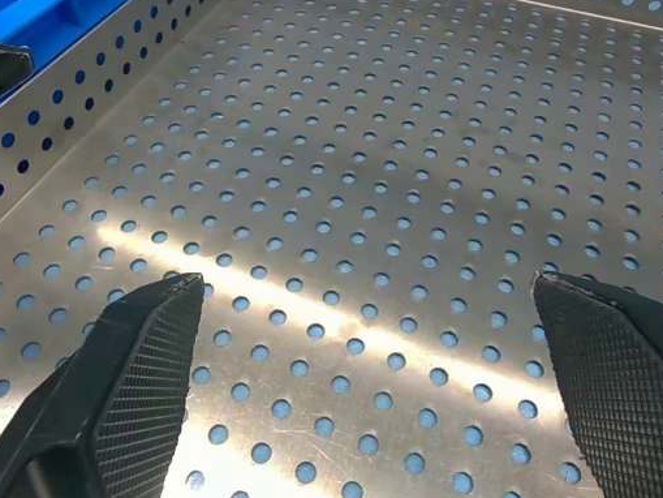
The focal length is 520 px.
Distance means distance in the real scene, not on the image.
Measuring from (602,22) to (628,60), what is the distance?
0.041m

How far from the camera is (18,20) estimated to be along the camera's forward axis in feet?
0.715

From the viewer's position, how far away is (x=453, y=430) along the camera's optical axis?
0.189 meters

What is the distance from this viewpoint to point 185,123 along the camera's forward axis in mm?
274

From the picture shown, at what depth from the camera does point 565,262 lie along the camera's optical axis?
0.235 m

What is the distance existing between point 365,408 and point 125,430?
0.449ft

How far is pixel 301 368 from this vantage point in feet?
0.654

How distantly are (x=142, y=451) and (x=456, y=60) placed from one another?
0.999 feet

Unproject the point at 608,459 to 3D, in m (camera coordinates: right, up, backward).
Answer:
(0.042, -0.032, -0.080)

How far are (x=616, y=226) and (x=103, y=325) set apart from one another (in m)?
0.244

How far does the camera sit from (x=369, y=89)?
29.7 cm

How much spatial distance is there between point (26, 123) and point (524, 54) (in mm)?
288

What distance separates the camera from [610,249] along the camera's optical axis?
0.241m

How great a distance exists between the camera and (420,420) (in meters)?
0.190

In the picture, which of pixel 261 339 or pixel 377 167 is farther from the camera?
pixel 377 167

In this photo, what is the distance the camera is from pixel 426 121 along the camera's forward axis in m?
0.284

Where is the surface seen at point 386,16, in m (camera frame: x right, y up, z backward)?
(0.037, 0.157, -0.342)

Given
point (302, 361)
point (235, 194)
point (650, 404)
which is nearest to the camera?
point (650, 404)

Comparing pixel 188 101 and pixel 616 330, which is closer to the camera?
pixel 616 330

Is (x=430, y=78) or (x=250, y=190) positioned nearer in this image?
(x=250, y=190)

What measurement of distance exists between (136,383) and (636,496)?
7.1cm

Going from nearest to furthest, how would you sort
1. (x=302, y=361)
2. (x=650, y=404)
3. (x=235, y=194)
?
(x=650, y=404)
(x=302, y=361)
(x=235, y=194)

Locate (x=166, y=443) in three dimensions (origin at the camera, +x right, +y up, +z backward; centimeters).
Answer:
(-2.6, -3.0, -7.9)
